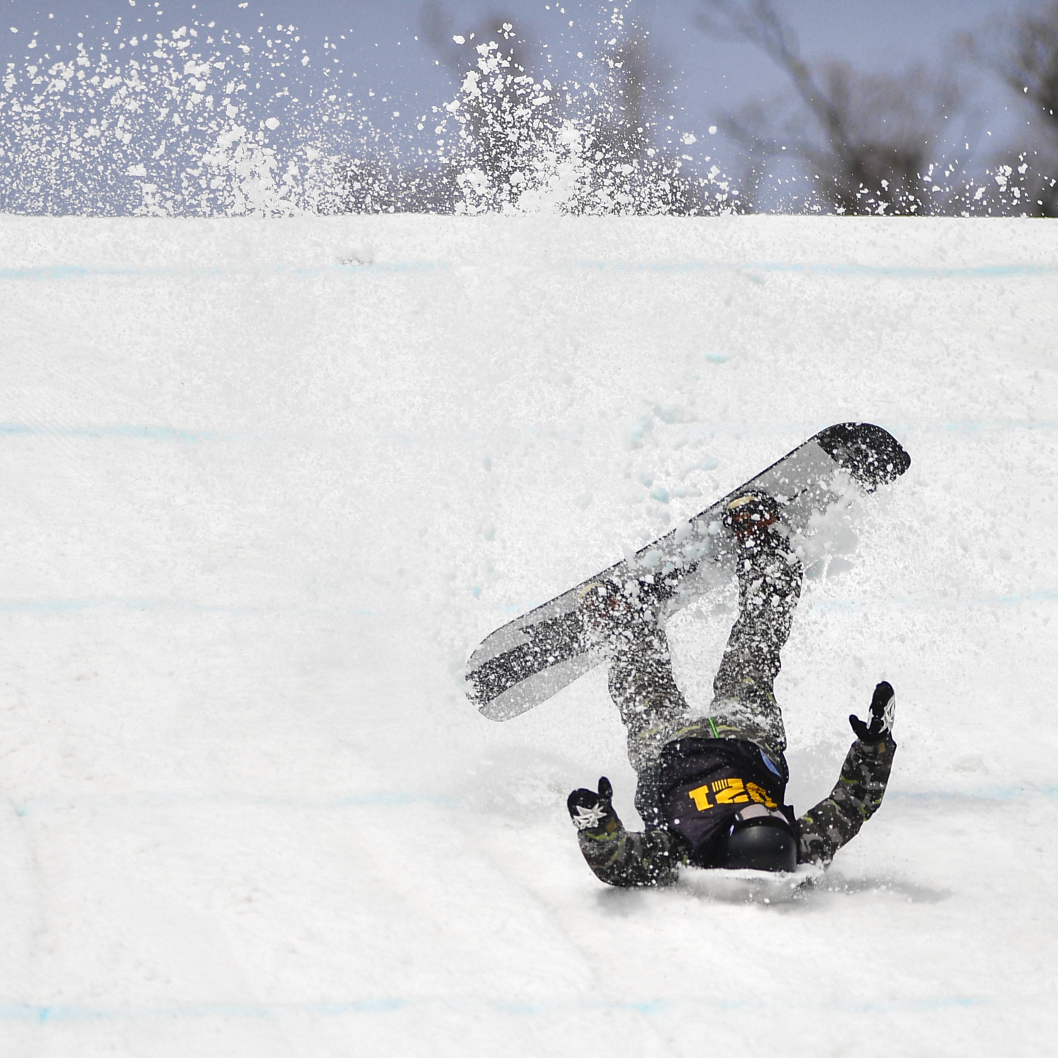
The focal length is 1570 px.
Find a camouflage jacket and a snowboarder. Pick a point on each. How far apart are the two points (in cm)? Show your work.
Camouflage jacket: at (813, 827), depth ≈ 423.3 cm
Snowboarder: at (726, 744), depth ≈ 436.4 cm
Offset in the image plane ≈ 30.6 cm
Depth offset = 436.4 − 423.3 = 13.1 cm
Straight-line distance = √(offset in the image plane² + depth offset²) = √(30.6² + 13.1²) = 33.3 cm
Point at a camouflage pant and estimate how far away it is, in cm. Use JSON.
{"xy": [730, 683], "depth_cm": 480.2}
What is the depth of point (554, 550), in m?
6.06
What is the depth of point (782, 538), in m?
5.20
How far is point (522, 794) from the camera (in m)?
4.68
